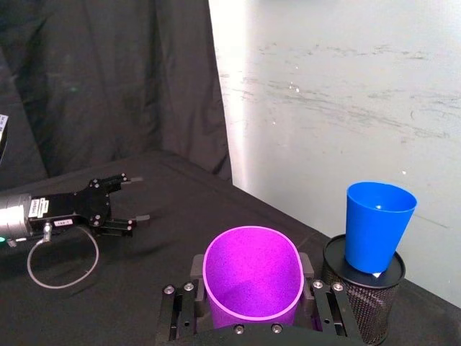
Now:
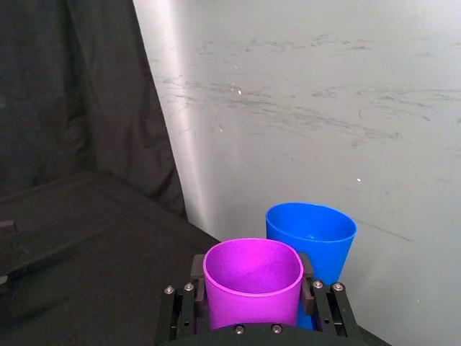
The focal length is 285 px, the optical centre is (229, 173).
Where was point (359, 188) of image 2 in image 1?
[403, 179]
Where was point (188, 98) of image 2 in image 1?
[244, 92]
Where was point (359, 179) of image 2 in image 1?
[404, 172]
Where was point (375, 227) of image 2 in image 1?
[415, 215]
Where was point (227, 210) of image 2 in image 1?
[270, 196]
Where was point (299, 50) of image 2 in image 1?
[360, 57]
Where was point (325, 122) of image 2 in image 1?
[378, 121]
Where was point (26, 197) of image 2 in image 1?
[110, 168]
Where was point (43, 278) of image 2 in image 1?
[148, 229]
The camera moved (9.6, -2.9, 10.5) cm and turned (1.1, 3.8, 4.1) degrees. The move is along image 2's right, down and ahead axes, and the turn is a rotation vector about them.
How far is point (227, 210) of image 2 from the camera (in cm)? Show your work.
Match in image 1: (270, 196)
Lens distortion: small
With the camera's turn undone = (270, 196) rotated by (-1.1, -3.8, -4.1) degrees = (253, 199)
Shift in x = 253 − 227 = 26 px
Pixels from centre = 253 − 229 = 24 px
Depth = (focal length × move right − pixels from centre × move ahead) / shift = (285 × 9.6 − 24 × 10.5) / 26 = (2736 − 252) / 26 = 2484 / 26 = 95.5 cm
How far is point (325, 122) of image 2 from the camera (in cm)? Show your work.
Match in image 1: (378, 121)
Lens distortion: small
With the camera's turn undone = (378, 121) rotated by (-1.1, -3.8, -4.1) degrees = (351, 119)
Shift in x = 351 − 325 = 26 px
Pixels from centre = 351 − 229 = 122 px
Depth = (focal length × move right − pixels from centre × move ahead) / shift = (285 × 9.6 − 122 × 10.5) / 26 = (2736 − 1281) / 26 = 1455 / 26 = 56.0 cm
